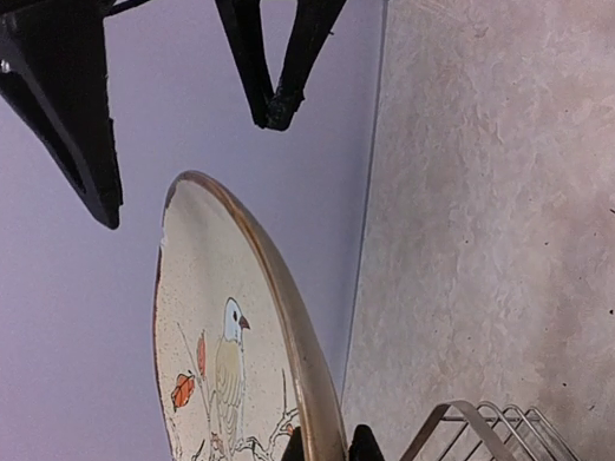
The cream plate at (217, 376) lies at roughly 0.168 m from the camera.
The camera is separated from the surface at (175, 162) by 0.568 m.
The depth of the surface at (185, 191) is 0.167 m.
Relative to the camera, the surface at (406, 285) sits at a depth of 0.507 m.
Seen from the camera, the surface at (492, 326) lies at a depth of 0.361 m.
